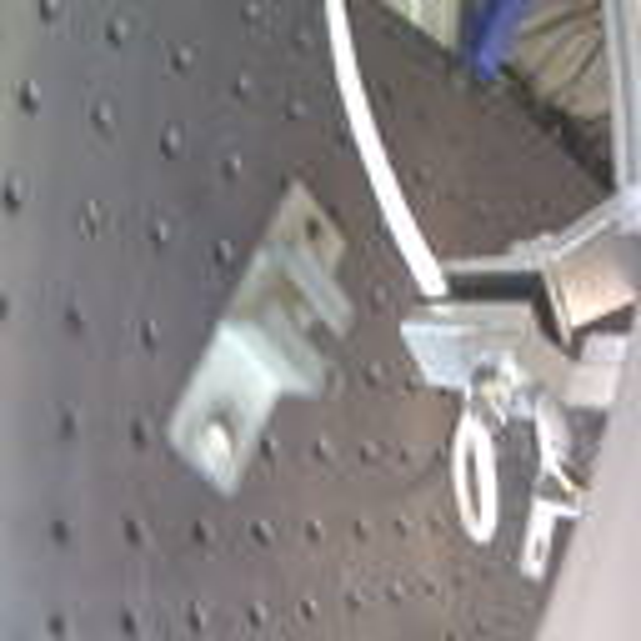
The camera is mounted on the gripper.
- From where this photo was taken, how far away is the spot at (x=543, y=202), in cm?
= 32.4
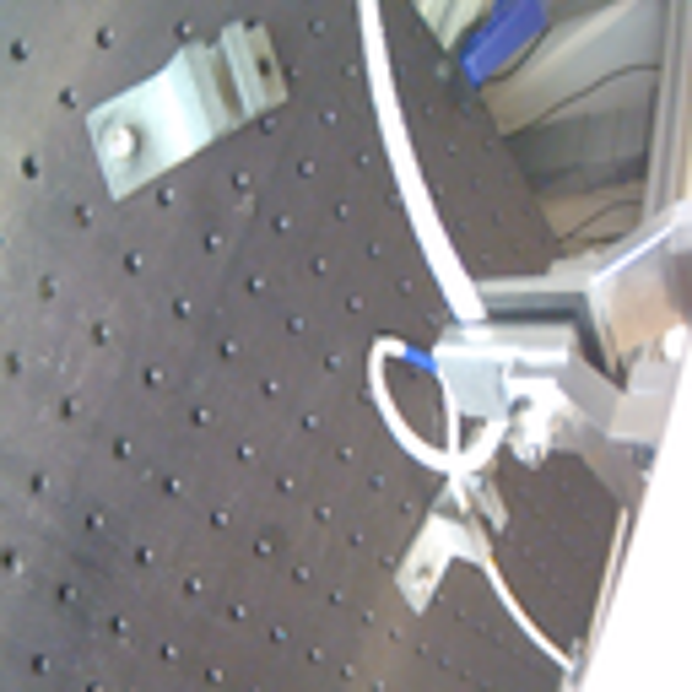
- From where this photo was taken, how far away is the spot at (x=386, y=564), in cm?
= 30.3
